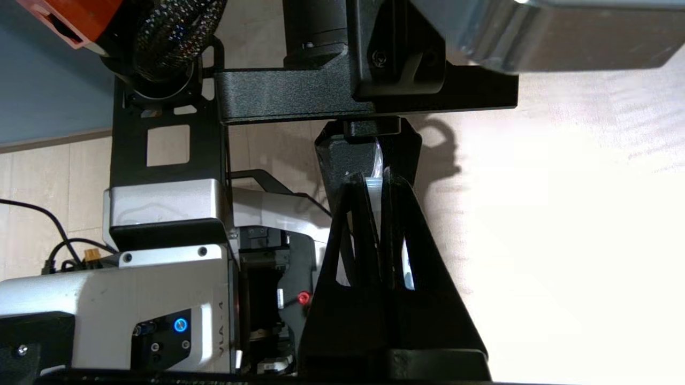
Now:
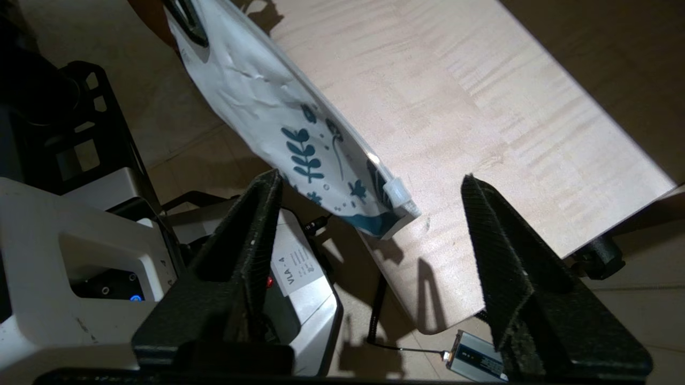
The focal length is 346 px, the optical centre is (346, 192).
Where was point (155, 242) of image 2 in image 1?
[219, 279]
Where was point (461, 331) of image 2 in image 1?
out of view
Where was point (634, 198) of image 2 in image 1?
out of view
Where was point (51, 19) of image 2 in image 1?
out of view
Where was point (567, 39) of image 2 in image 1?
out of view
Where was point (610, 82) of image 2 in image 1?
out of view
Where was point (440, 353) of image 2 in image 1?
out of view
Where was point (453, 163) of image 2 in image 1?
out of view
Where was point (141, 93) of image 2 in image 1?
[242, 30]
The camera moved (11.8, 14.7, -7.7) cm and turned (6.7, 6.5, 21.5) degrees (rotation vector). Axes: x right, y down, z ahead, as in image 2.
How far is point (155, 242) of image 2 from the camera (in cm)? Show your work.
Match in image 1: (219, 279)
Lens distortion: small
Corrected for the turn = (219, 279) rotated by (-6.7, -6.5, -21.5) degrees = (220, 380)
Shift in y = 380 - 242 = 138 px
Pixels from centre = 380 - 192 = 188 px
Depth = (focal length × move down - pixels from centre × move ahead) / shift = (346 × 14.7 - 188 × (-7.7)) / 138 = (5086.2 - (-1447.6)) / 138 = 6533.8 / 138 = 47.3 cm
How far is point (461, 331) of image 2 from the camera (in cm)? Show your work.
Match in image 1: out of view, so can't triangulate
Depth by eye ≈ 92.7 cm
